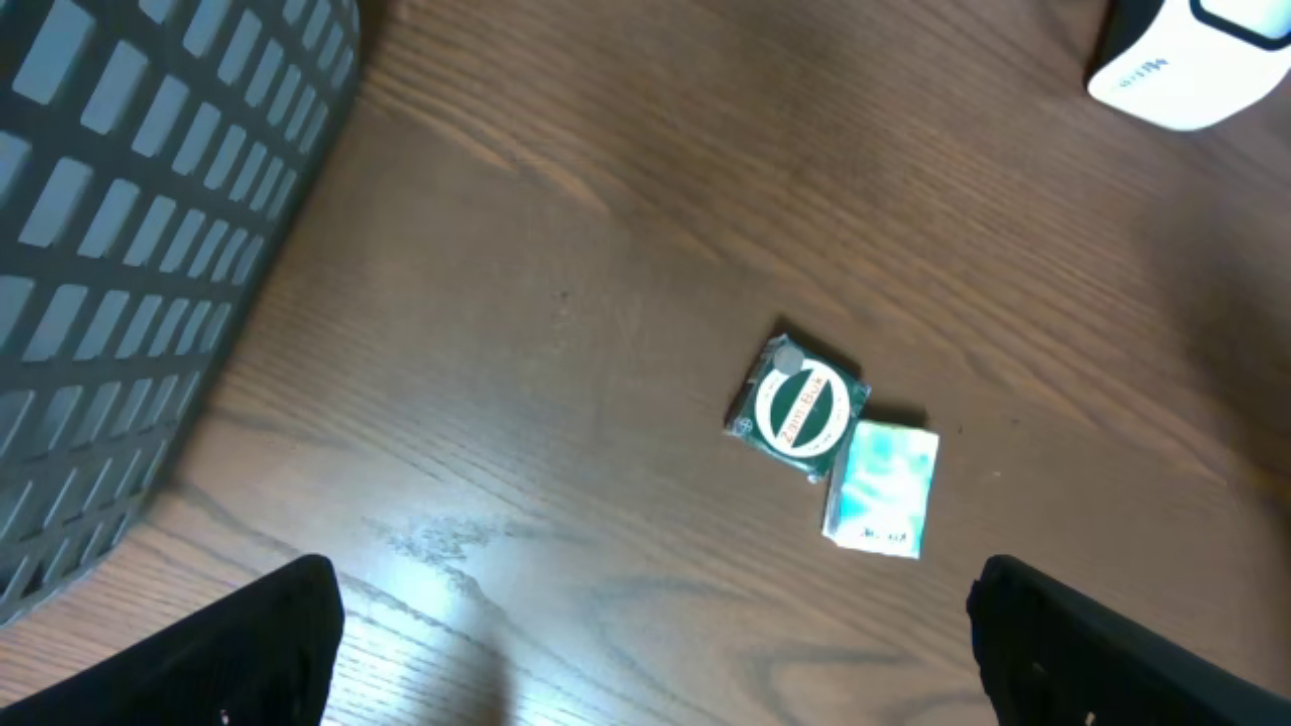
**Question:** For someone behind the camera facing the same way, is the grey slatted basket at [176, 99] on their left-hand side?
**Answer:** yes

**Question:** Hooking the grey slatted basket at [176, 99] and towing it rightward across the picture would take it which way, away from the centre or toward the centre?
**Answer:** toward the centre

